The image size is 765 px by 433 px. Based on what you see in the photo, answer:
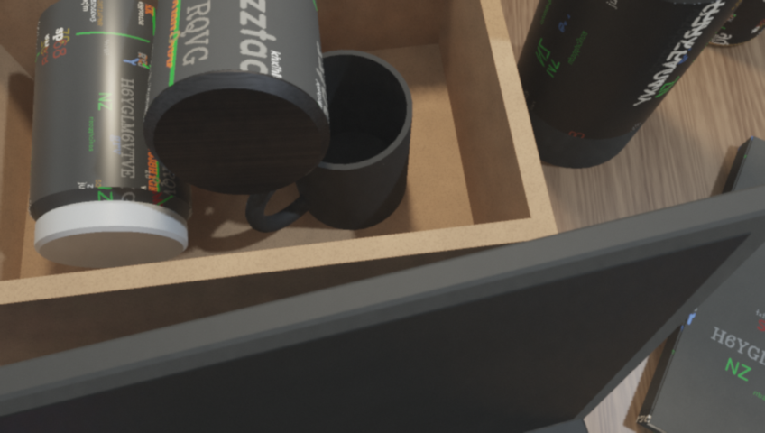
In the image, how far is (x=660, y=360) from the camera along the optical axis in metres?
0.338

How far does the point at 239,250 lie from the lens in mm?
363

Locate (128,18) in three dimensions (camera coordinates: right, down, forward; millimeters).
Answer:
(-131, -102, 303)

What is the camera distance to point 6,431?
0.137m

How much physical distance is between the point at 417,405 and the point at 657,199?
25.0 cm

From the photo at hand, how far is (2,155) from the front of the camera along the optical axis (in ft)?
1.160

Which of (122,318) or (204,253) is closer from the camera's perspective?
(122,318)

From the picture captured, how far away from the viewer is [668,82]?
30.3 cm

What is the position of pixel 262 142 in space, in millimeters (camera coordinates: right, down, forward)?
(-48, -30, 237)

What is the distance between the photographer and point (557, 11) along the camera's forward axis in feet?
0.948

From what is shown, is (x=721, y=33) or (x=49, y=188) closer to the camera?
(x=49, y=188)

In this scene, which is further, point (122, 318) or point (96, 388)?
point (122, 318)

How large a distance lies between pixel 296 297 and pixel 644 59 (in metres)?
0.224

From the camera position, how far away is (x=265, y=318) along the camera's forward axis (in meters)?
0.130

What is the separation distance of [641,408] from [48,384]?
1.011 ft

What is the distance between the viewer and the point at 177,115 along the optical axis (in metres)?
0.218

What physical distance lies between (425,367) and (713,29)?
210mm
